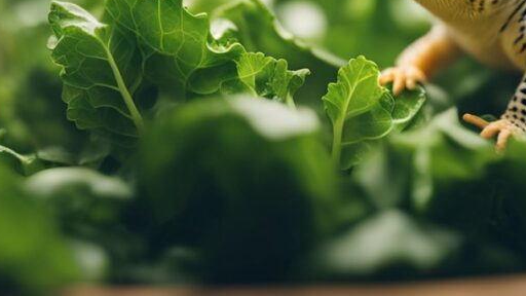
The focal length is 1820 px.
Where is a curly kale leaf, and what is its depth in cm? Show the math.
Pixel: (152, 58)
Edge pixels: (53, 51), (306, 72)
Size in the image = √((306 - 53)² + (72 - 51)²) = 254 px
True size ≈ 4.3 cm
Depth = focal length · true size / size in the image = 1820 · 4.3 / 254 = 30.8 cm
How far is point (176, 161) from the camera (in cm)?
28.2
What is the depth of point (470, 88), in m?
0.344
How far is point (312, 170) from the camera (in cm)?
27.8
